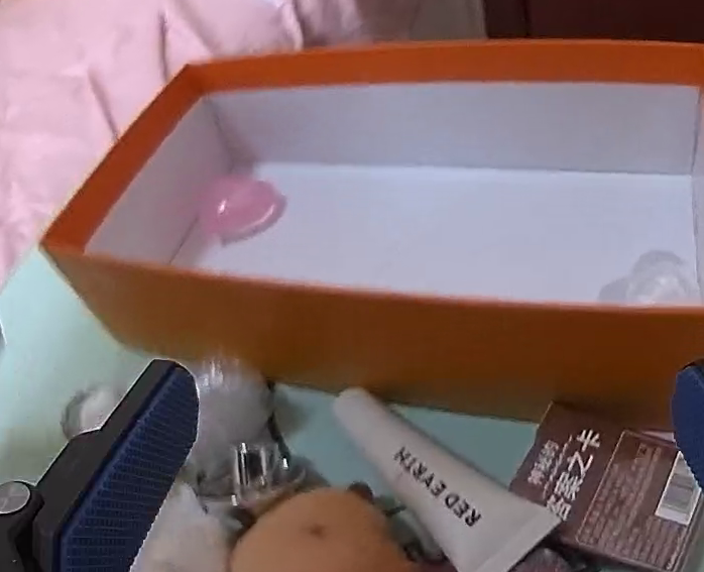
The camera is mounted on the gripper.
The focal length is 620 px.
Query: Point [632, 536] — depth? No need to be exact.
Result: It's 6 inches away.
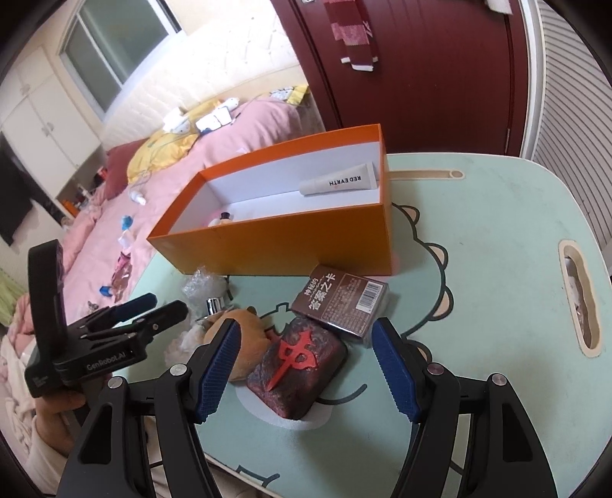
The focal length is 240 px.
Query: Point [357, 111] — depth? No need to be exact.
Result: It's 29 inches away.
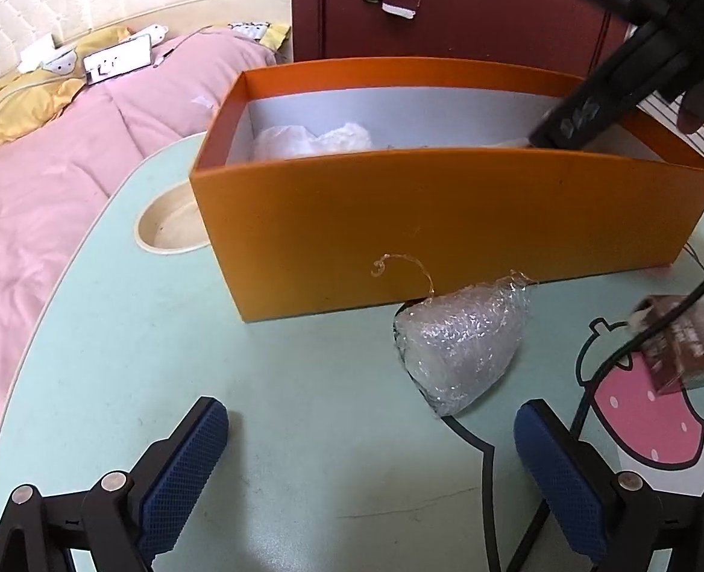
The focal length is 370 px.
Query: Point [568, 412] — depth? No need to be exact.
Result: It's 4 inches away.
